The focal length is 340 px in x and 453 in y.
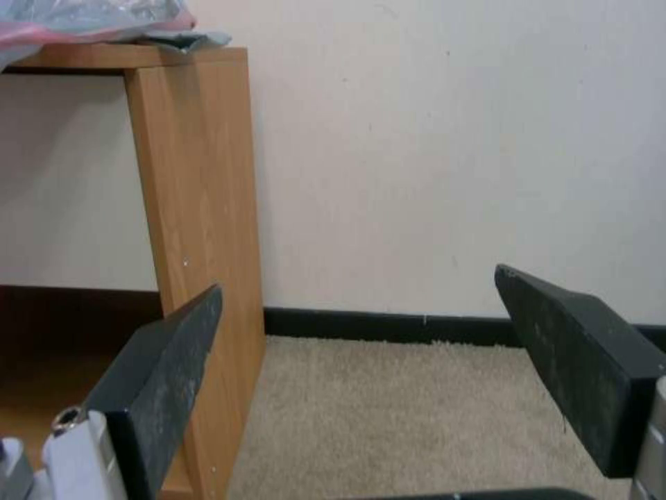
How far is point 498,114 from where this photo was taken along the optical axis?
650mm

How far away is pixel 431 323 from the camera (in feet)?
2.593

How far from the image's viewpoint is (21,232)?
33.3cm

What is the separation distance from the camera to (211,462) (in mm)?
447

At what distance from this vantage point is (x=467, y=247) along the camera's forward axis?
2.444 feet

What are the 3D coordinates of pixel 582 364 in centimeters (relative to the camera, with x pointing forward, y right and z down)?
(8.4, 6.2, 2.2)

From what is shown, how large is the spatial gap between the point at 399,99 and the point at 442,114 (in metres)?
0.089

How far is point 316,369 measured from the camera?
27.35 inches

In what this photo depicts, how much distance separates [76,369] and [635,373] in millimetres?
711

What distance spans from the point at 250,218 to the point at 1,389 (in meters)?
0.434

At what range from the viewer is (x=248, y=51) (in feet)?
1.998

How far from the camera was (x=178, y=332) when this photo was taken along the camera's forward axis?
0.097m

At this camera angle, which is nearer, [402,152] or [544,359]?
[544,359]

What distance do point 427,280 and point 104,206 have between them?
63.0 centimetres

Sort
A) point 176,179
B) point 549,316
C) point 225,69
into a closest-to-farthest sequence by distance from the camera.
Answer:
point 549,316, point 176,179, point 225,69

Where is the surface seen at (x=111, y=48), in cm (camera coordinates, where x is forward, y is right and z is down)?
(25.8, -17.2, -11.6)

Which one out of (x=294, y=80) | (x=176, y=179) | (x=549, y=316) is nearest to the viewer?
(x=549, y=316)

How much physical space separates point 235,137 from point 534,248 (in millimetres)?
650

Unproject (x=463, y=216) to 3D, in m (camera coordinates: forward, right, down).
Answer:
(0.721, 0.274, -0.054)

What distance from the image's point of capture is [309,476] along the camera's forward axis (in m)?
0.521

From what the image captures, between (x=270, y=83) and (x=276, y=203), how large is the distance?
177mm

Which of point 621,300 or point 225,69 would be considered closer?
point 225,69
